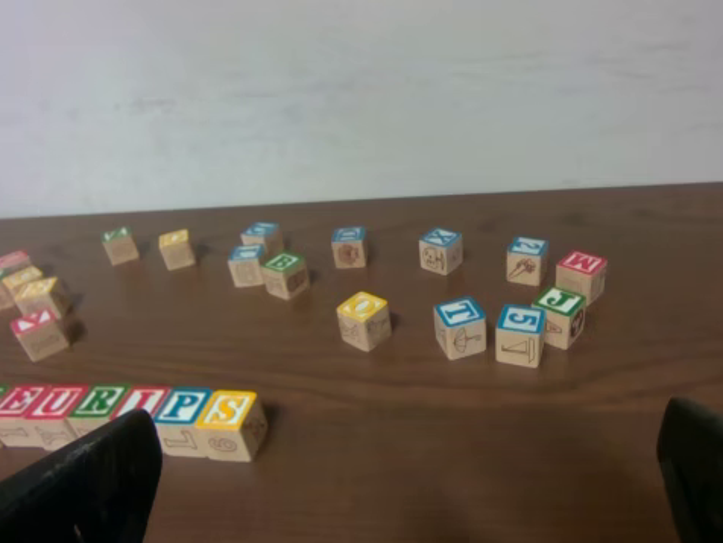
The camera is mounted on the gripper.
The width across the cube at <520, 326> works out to 3.1 centimeters.
